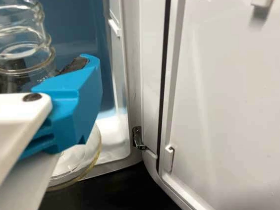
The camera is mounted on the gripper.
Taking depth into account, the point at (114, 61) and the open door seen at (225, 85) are 142 millimetres apart.
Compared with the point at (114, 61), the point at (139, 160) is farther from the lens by 46 millimetres.
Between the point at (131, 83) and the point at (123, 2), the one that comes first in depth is the point at (123, 2).
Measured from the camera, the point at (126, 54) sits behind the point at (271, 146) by 59 millimetres.
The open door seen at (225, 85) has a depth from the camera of 142 millimetres.
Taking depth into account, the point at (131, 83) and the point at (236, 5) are 119 millimetres apart.
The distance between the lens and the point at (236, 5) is 117 millimetres.
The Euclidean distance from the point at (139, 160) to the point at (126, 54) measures 158 millimetres.
